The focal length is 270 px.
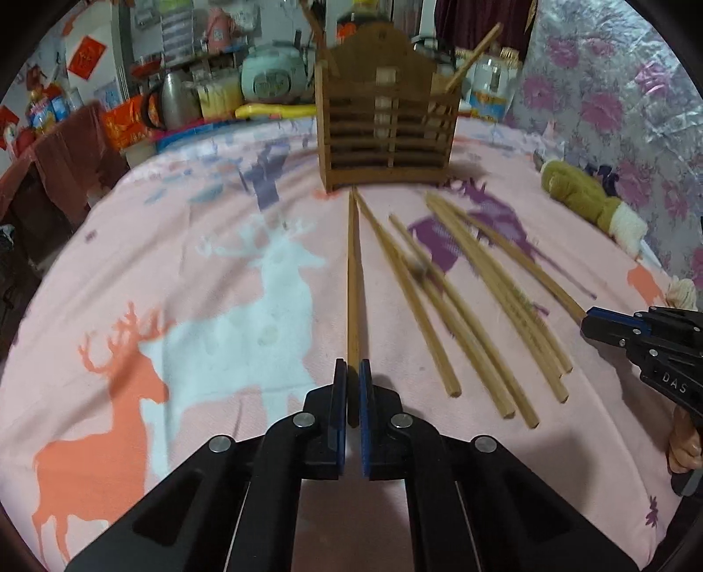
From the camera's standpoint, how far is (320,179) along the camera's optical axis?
282mm

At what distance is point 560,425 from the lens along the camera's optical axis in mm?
112

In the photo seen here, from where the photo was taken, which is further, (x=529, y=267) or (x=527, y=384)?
(x=529, y=267)

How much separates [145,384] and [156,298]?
6.9 centimetres

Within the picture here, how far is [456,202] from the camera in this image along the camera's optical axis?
0.859ft

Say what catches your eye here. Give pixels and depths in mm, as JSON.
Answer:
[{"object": "slatted wooden holder", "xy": [387, 128], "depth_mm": 228}, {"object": "rice cooker", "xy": [273, 79], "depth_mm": 585}, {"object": "cloth", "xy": [176, 247], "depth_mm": 197}]

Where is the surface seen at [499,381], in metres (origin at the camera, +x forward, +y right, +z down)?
(0.133, 0.084, 0.046)

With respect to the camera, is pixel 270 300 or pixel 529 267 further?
pixel 529 267

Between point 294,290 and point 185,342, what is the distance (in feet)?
0.257

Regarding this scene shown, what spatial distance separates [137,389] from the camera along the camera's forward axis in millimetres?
115

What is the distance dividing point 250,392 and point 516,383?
5.75 inches

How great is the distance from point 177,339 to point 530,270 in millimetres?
272

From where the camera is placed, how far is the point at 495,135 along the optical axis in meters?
0.497

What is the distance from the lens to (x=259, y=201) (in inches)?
9.61

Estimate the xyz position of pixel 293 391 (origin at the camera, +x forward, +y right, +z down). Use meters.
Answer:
(0.128, -0.030, 0.046)

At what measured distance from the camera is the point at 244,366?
0.135 m

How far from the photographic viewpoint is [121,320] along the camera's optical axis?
0.147 metres

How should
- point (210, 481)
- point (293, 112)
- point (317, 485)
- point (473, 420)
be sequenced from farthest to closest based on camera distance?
1. point (293, 112)
2. point (473, 420)
3. point (317, 485)
4. point (210, 481)
